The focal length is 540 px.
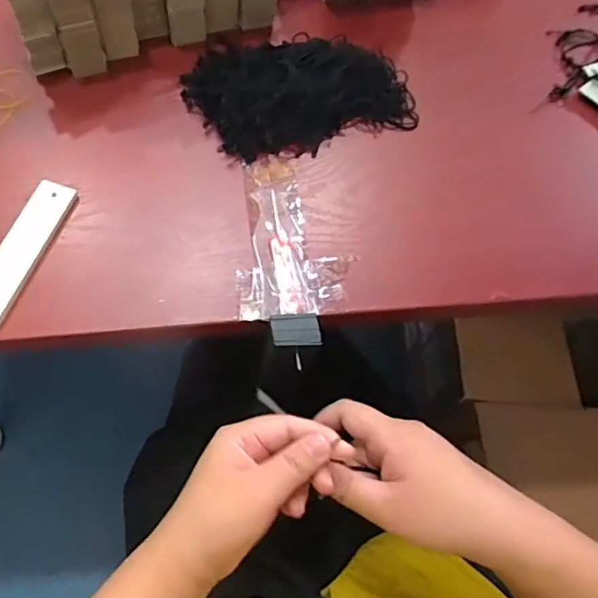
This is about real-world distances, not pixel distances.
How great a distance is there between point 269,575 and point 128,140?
0.42 m

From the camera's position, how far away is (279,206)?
0.43 metres

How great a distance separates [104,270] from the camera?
39.3 centimetres

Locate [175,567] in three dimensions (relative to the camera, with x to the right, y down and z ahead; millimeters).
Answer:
(-73, 152, 298)

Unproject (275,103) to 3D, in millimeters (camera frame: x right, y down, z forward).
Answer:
(-24, -159, 439)

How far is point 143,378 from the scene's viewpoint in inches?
44.69

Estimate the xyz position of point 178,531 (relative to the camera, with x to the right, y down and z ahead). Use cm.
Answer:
(-7.3, 13.4, 30.4)

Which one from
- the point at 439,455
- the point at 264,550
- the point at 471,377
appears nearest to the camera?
the point at 439,455

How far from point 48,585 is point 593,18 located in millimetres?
1244

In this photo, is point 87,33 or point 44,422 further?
point 44,422

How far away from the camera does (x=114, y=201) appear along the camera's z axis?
41.9 centimetres

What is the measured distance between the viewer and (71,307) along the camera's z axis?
37.7cm

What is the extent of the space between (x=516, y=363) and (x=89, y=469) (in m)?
0.85

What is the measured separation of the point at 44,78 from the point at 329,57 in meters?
0.26

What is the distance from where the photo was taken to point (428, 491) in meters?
0.33

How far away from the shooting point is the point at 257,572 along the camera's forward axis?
0.50 metres

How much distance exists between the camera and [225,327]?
0.38 meters

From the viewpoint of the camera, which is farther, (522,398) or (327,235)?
(522,398)

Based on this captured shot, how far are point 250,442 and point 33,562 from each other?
3.197 ft

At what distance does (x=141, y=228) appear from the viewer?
41.1 centimetres

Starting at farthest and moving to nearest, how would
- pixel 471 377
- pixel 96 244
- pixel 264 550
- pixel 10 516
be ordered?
pixel 10 516
pixel 471 377
pixel 264 550
pixel 96 244

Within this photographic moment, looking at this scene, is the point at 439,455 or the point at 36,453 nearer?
the point at 439,455

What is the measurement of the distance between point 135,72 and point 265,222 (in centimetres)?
21.1
